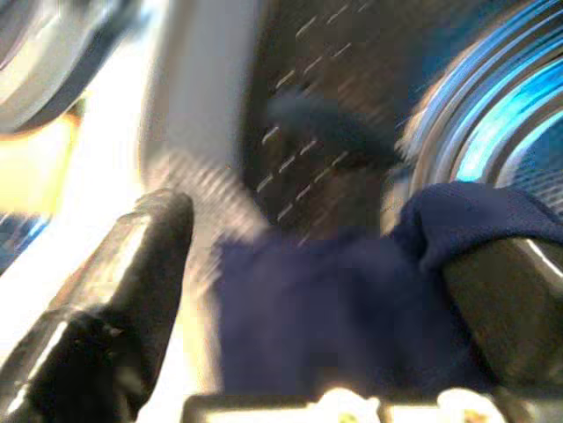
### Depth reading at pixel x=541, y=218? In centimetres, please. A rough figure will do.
7

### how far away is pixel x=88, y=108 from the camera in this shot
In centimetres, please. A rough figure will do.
26

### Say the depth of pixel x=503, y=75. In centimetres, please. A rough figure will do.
54

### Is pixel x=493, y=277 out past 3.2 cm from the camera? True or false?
True

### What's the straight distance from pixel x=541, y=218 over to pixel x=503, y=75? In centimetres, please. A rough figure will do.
58

